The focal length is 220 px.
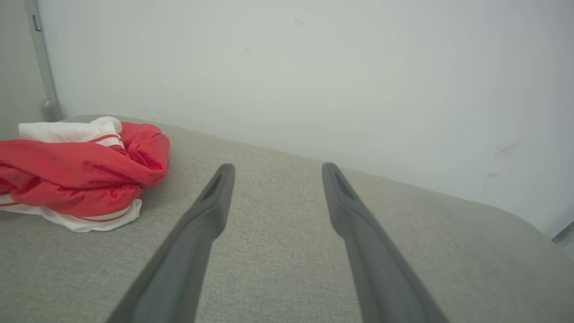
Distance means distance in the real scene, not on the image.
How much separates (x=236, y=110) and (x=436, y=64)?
0.555 m

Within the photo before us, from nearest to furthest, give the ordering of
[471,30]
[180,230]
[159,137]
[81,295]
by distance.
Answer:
1. [180,230]
2. [81,295]
3. [159,137]
4. [471,30]

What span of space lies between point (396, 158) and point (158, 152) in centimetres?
67.3

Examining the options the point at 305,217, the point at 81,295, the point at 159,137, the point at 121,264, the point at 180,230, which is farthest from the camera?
the point at 305,217

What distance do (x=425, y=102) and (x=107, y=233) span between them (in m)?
0.739

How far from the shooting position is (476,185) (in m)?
0.739

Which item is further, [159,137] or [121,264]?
[159,137]

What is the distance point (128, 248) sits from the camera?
0.213 meters

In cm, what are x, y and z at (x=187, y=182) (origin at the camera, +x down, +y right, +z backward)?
(4.2, -14.0, -31.2)

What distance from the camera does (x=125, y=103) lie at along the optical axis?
640 millimetres

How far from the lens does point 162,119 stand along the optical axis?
657 mm

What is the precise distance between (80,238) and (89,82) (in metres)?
0.616

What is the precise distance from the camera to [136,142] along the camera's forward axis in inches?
9.16

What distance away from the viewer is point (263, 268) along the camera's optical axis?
0.229 meters

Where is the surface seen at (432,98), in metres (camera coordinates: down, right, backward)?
(-0.155, 0.415, -0.608)

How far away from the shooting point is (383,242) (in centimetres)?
6.5

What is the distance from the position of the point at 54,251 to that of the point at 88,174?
0.081 metres

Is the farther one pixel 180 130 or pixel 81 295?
pixel 180 130

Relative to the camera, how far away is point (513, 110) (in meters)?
0.616

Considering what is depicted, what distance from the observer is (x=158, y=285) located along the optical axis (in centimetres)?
5.3

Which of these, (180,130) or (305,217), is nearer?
(305,217)

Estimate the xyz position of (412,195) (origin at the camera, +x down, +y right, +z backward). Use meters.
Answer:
(0.088, 0.262, -0.446)

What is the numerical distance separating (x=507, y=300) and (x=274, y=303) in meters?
0.318
